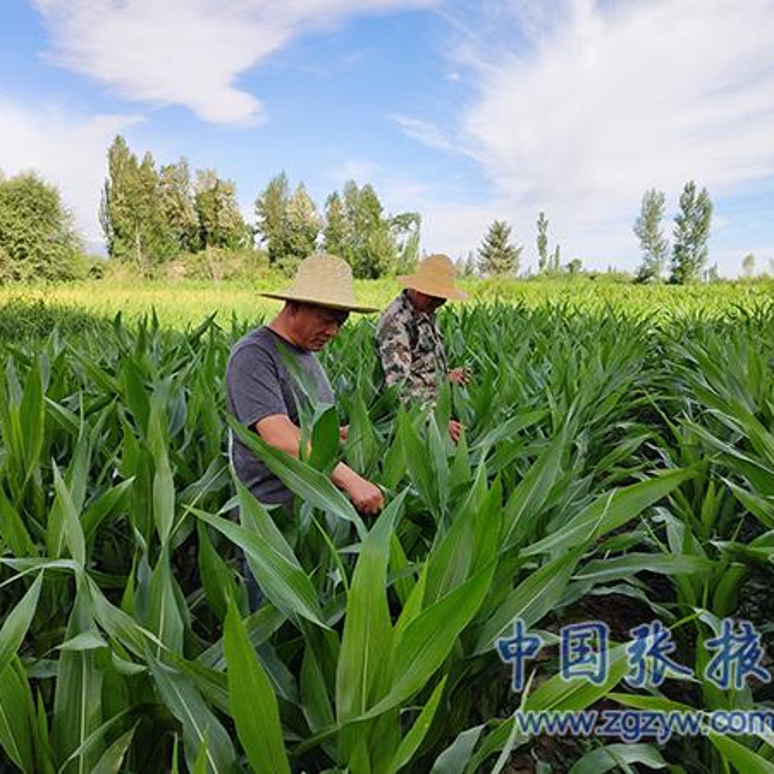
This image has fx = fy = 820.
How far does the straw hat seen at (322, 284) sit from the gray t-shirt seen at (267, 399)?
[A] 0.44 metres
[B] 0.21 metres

[A] 0.44 metres

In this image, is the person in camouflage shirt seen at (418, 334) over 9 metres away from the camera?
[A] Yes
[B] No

[B] No

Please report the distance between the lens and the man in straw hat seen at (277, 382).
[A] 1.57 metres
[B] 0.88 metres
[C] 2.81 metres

[C] 2.81 metres

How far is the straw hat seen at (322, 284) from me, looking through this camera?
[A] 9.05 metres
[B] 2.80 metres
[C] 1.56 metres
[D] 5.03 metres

[B] 2.80 metres

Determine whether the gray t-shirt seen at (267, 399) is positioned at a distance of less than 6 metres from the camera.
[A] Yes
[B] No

[A] Yes

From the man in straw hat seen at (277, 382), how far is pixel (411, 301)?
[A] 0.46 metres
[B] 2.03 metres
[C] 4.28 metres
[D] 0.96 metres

[B] 2.03 metres

